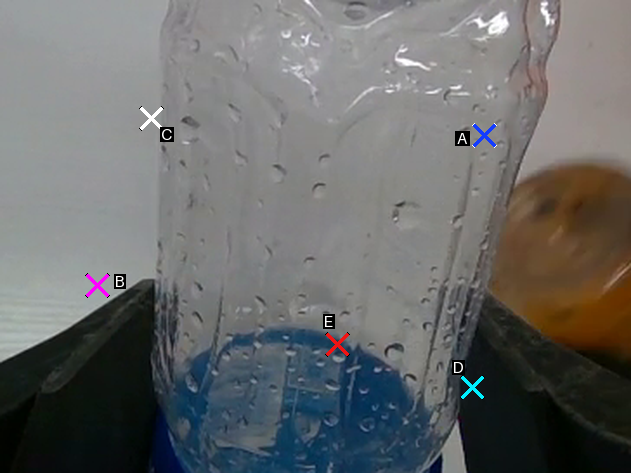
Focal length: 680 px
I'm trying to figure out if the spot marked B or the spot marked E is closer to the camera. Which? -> the spot marked E
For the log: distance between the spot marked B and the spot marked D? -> about 287 mm
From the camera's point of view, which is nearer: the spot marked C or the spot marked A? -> the spot marked A
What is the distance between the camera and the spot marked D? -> about 121 mm
